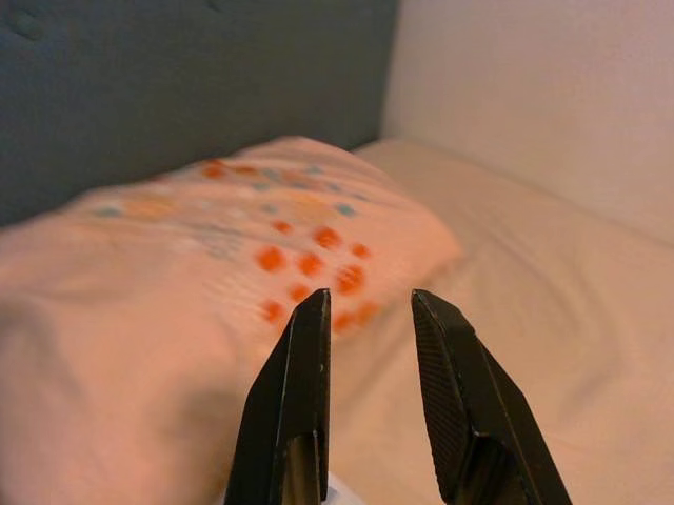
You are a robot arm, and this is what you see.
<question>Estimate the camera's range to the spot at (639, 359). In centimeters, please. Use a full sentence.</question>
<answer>In camera coordinates, the spot at (639, 359) has a depth of 54.5 centimeters.</answer>
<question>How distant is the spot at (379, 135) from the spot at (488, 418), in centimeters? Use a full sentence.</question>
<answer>A straight line from the spot at (488, 418) to the spot at (379, 135) would be 98.9 centimeters long.</answer>
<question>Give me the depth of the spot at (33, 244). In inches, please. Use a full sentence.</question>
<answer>The spot at (33, 244) is at a depth of 17.5 inches.</answer>
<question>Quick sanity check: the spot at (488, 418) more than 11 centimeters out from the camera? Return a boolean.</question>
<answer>False</answer>
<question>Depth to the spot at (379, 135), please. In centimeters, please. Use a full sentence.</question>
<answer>From the lens, the spot at (379, 135) is about 101.2 centimeters away.</answer>
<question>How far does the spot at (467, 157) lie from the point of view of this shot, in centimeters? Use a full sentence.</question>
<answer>In this image, the depth of the spot at (467, 157) is roughly 91.0 centimeters.</answer>
